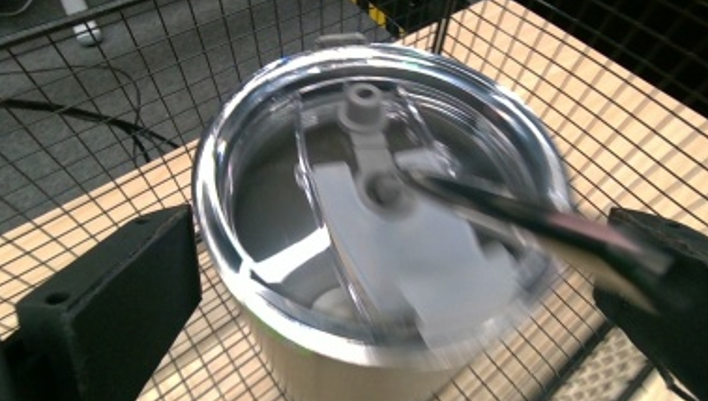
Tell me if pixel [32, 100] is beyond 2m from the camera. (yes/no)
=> no
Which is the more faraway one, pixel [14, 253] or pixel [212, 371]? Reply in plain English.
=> Of pixel [14, 253] and pixel [212, 371], the one farther from the camera is pixel [14, 253].
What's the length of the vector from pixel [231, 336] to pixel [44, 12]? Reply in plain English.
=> The estimated distance from pixel [44, 12] to pixel [231, 336] is 1.712m.
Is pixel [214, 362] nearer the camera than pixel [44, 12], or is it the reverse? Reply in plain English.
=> Of pixel [214, 362] and pixel [44, 12], the camera is closer to pixel [214, 362].
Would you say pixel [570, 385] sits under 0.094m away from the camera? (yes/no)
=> no
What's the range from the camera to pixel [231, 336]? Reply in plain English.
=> The estimated depth of pixel [231, 336] from the camera is 0.239m.
